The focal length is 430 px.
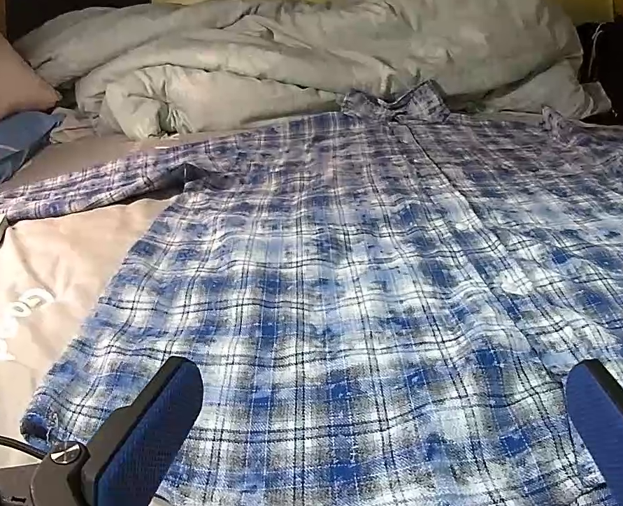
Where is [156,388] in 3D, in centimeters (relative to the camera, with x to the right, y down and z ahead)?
(-3.8, 3.2, 9.5)

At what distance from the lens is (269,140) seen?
2.306 feet

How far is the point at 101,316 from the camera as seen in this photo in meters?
0.295

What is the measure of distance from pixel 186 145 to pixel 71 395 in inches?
22.11

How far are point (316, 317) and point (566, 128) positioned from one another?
1.833ft

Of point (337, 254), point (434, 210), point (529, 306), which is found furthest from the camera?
point (434, 210)

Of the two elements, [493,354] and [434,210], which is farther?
[434,210]

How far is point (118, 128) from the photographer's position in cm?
81.7

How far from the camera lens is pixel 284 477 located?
184 millimetres

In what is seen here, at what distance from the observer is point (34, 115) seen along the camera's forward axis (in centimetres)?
82.3

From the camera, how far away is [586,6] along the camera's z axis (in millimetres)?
1007

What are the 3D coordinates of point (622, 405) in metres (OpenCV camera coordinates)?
(0.066, 0.035, 0.072)

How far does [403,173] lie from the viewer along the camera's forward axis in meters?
0.512

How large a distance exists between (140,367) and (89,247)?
211mm

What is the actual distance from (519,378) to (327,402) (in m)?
0.108

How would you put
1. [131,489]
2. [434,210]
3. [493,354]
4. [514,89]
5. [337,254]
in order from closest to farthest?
1. [131,489]
2. [493,354]
3. [337,254]
4. [434,210]
5. [514,89]

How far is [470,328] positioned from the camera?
25.2cm

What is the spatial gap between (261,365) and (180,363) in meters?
0.153

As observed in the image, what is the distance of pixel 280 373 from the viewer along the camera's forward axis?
0.806 ft

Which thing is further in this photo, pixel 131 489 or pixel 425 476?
pixel 425 476

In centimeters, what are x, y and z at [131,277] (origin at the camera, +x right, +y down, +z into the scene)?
(-15.1, 2.1, 33.6)

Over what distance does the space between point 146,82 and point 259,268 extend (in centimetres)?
61.0

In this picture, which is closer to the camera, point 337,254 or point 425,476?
point 425,476
